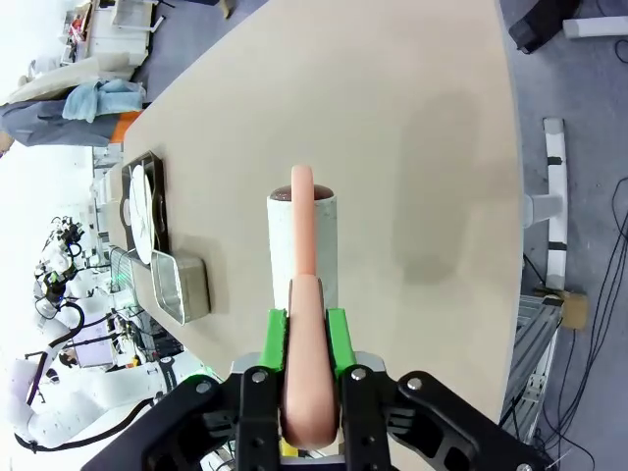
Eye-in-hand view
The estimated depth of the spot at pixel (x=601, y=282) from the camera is 30.1in.
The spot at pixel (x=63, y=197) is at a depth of 148.3in.
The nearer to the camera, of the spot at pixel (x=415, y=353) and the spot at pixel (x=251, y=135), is the spot at pixel (x=415, y=353).
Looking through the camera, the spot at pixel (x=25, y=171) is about 131.6in away.
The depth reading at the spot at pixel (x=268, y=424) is 3.3in.
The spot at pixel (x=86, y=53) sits 118.7in from the camera.
